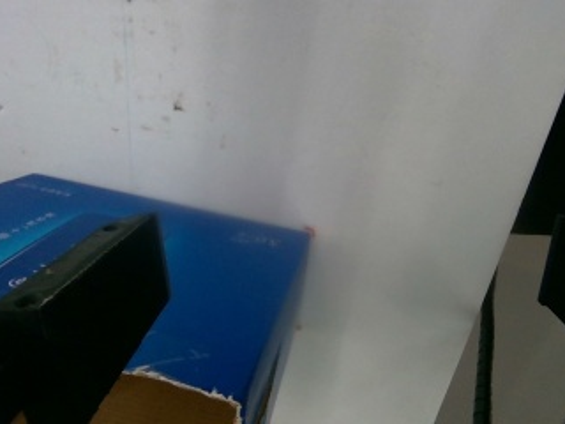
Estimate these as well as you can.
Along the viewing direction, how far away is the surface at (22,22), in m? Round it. Its depth is about 0.29 m.
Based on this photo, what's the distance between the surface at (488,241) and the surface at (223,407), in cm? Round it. Roughly 22 cm in a straight line.
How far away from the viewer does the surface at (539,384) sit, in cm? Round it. About 104 cm from the camera.
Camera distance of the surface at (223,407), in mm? The depth is 170 mm.
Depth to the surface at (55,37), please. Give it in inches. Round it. 12 in from the camera.
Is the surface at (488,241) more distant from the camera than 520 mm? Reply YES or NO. NO.
